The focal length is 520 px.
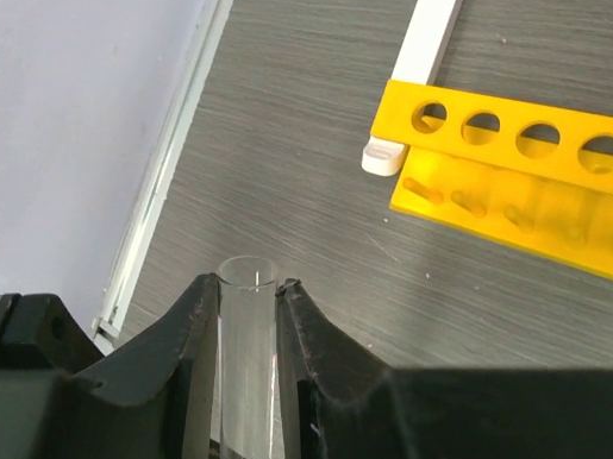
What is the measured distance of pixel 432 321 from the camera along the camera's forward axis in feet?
1.315

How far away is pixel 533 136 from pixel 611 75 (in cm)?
9.4

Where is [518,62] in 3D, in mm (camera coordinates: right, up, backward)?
(155, 123, -394)

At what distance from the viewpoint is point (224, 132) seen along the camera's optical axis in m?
0.519

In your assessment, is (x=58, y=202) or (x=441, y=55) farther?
(x=58, y=202)

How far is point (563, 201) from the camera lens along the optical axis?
1.169ft

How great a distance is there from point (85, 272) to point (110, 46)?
10.42 inches

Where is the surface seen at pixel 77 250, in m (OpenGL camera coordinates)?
(-0.269, -0.024, -0.581)

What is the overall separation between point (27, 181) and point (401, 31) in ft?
1.278

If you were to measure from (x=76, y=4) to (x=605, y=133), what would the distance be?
463 mm

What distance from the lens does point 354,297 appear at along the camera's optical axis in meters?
0.433

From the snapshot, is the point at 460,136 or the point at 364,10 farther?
the point at 364,10

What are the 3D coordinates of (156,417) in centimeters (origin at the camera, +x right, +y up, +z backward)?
(-2.0, -2.6, -6.8)

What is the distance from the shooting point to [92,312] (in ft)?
2.073

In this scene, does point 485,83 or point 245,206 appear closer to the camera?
point 485,83

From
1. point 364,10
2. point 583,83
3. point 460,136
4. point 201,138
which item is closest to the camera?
point 460,136

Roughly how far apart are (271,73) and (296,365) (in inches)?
17.46

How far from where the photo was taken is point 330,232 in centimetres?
45.0

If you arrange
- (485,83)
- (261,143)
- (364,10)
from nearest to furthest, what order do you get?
(485,83) < (364,10) < (261,143)

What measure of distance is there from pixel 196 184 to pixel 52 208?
0.540 ft

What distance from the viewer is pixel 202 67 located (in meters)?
0.551

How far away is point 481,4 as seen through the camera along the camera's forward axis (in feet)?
1.350

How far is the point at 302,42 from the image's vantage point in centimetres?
48.7
